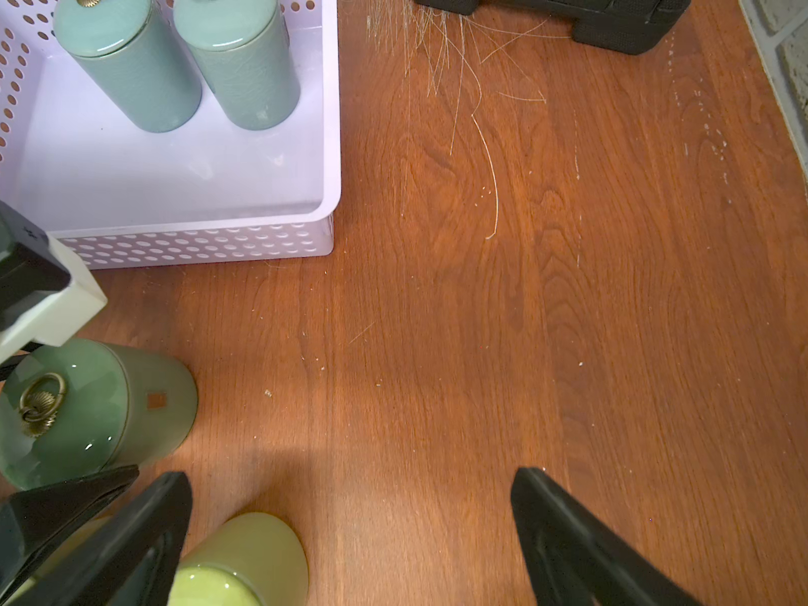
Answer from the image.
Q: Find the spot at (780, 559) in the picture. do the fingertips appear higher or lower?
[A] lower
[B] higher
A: B
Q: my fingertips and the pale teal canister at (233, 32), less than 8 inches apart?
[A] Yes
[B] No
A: B
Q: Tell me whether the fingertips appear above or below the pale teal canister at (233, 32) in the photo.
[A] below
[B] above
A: A
